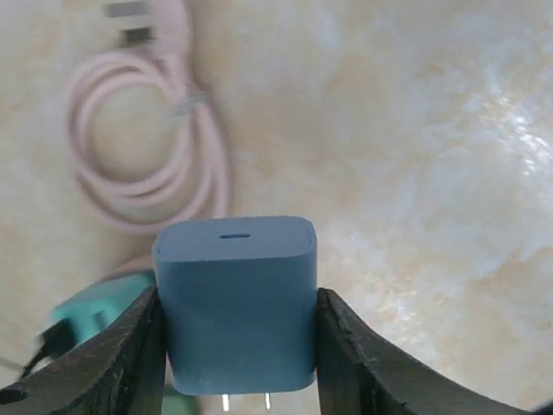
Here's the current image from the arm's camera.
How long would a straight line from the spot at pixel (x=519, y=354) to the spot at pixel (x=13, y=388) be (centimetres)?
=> 25.4 centimeters
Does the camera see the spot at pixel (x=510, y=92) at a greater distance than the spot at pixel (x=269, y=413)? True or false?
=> false
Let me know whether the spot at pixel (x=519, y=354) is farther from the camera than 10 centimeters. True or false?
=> true
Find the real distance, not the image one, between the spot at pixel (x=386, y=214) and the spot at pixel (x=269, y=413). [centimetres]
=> 14.1 centimeters
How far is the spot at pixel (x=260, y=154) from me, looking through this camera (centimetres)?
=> 27.9 centimeters
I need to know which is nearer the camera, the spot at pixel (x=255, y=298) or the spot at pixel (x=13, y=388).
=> the spot at pixel (x=13, y=388)
